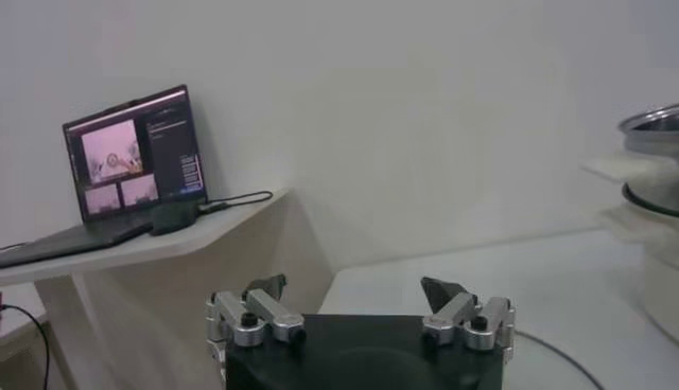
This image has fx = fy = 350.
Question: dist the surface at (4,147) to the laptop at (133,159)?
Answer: 43.2 cm

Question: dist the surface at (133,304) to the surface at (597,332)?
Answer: 101.3 cm

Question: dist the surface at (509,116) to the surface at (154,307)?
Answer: 95.2 cm

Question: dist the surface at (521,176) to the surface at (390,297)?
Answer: 32.8 cm

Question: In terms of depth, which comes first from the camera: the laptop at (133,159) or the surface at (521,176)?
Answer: The nearer one is the surface at (521,176).

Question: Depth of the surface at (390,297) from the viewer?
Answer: I'd say 59.2 cm.

